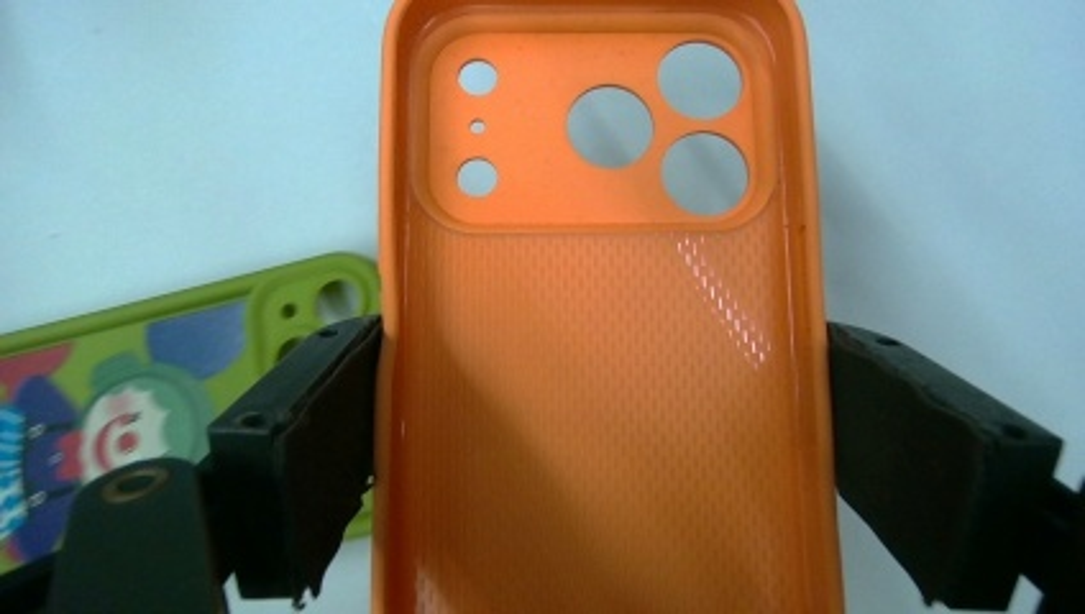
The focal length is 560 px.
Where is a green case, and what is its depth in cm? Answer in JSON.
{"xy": [121, 377], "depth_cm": 15.4}
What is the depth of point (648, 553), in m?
0.09
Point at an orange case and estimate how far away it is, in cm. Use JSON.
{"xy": [605, 446], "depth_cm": 8.8}
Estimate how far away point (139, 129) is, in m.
0.18
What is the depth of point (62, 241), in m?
0.18
